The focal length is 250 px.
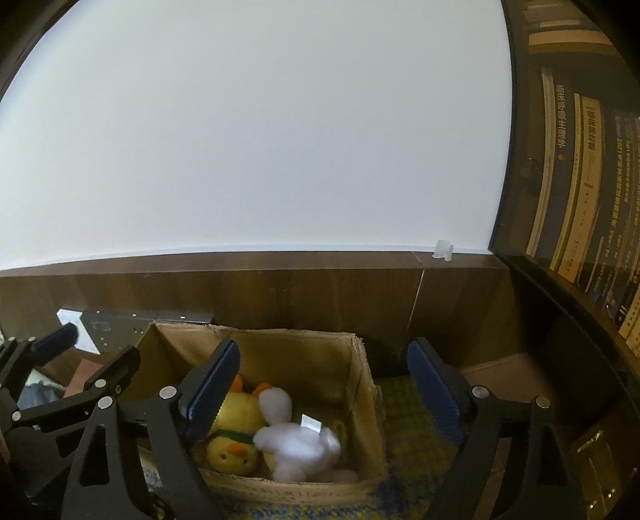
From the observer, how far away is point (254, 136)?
215 millimetres

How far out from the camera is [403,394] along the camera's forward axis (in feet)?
1.071

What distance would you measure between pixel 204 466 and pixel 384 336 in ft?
0.942

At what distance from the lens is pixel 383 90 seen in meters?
0.201

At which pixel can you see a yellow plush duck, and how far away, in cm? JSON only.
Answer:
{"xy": [236, 444], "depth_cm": 20.5}

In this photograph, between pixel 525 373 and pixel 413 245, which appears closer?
pixel 413 245

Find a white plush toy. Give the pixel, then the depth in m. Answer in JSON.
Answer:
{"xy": [296, 444], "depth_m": 0.163}

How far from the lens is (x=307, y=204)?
258 millimetres

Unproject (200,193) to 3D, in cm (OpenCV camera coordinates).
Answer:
(-13.5, -9.0, 23.6)

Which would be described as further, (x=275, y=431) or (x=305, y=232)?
(x=305, y=232)

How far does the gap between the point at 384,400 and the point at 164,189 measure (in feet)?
1.302

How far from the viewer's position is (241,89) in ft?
0.613

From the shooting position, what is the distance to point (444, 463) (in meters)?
0.221

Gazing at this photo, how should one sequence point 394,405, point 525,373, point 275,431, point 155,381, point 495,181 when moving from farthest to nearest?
point 525,373 → point 394,405 → point 495,181 → point 155,381 → point 275,431

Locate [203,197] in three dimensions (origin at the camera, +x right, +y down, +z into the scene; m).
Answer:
(-0.132, -0.085, 0.239)

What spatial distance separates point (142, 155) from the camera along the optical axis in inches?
7.93

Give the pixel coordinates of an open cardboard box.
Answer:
[360, 384]

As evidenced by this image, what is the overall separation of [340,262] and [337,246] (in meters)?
0.032

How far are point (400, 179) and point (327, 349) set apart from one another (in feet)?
0.658

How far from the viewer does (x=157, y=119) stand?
185 mm
